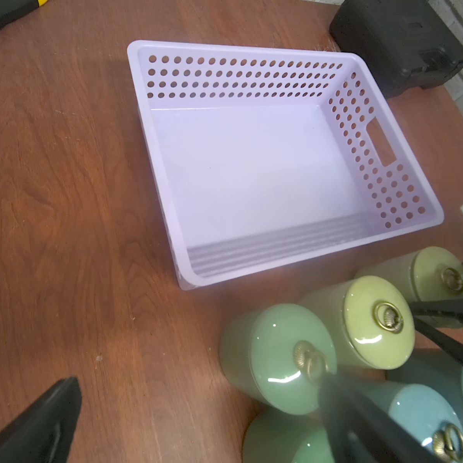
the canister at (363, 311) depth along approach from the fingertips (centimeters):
11.5
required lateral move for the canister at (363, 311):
right
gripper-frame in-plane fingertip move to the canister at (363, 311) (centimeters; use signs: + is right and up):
[14.3, -7.2]
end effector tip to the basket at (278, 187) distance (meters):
0.311
